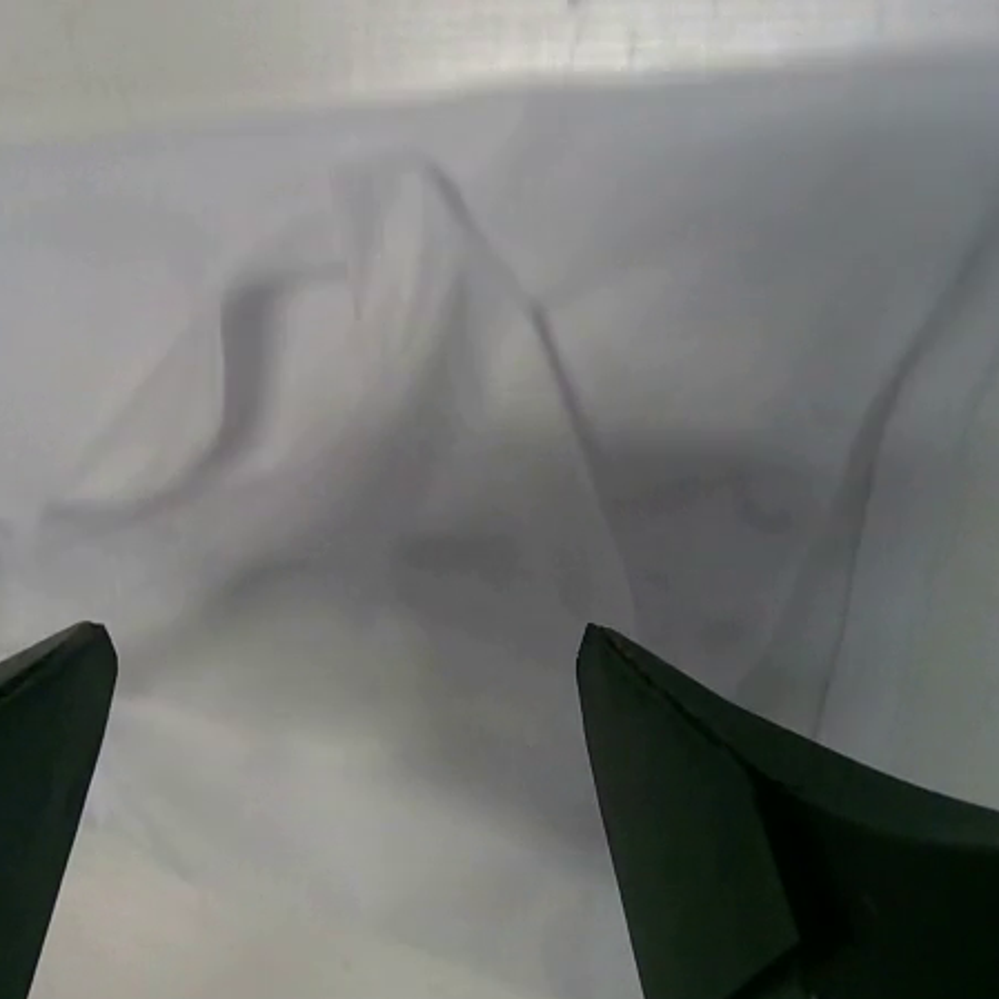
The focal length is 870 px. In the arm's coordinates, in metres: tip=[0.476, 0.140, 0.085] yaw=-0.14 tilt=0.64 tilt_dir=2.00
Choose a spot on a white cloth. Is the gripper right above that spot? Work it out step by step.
White cloth: at (339, 406)
Where the gripper would land: (461, 522)
Offset right in the image ≈ -0.031 m
Offset up in the image ≈ 0.026 m
Image right, in the arm's axes = (cos(yaw), sin(yaw)) = (cos(-0.14), sin(-0.14)) = (0.990, -0.140)
Image up, in the arm's axes = (-sin(yaw), cos(yaw)) = (0.140, 0.990)
Move = offset right * image right + offset up * image up = -0.031 * (0.990, -0.140) + 0.026 * (0.140, 0.990) = (-0.027, 0.030) m
New position = tip + move = (0.476, 0.140) + (-0.027, 0.030) = (0.449, 0.170) m
Distance to move = sqrt((-0.027)^2 + 0.030^2) = 0.040 m
Lined up (within 0.02 m)? 0.040 >= 0.02, so no
